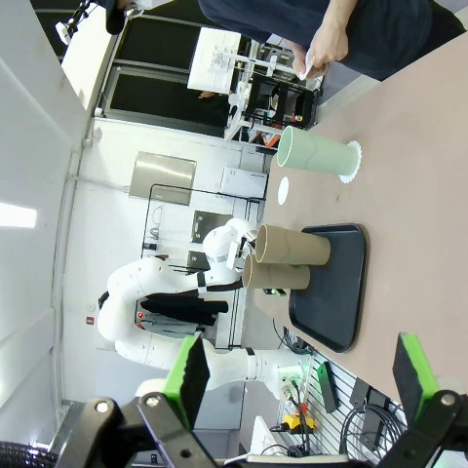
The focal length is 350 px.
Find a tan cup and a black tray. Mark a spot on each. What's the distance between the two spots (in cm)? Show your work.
Tan cup: pixel (278, 244), depth ≈ 74.1 cm
Black tray: pixel (324, 311), depth ≈ 78.4 cm
Gap in the image plane ≈ 18.5 cm
Depth gap = 78.4 - 74.1 = 4.3 cm
Distance = √(gap in the image plane² + depth gap²) = √(18.5² + 4.3²) = 19.0 cm
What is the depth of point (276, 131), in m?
3.34
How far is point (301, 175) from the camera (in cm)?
103.8
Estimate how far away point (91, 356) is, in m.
4.12
